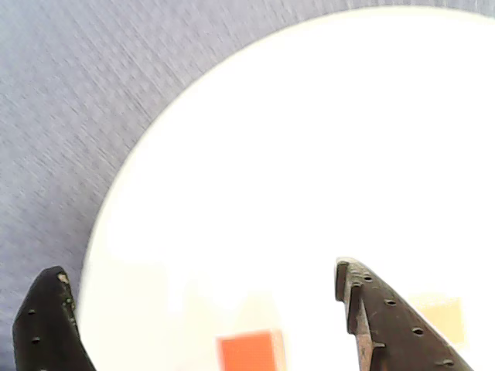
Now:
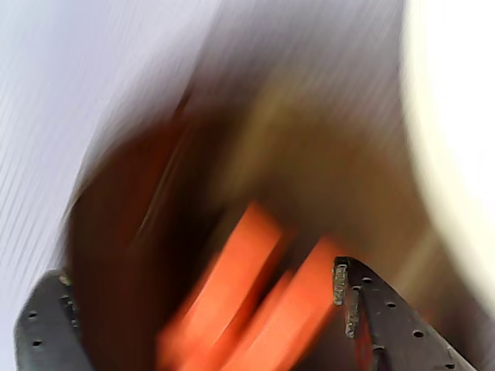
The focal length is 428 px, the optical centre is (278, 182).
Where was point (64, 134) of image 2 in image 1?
out of view
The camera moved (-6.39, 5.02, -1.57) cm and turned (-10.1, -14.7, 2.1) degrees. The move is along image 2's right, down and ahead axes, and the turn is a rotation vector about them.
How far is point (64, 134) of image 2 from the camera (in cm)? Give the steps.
In image 1: out of view, so can't triangulate
Estimated depth ≈ 19.8 cm
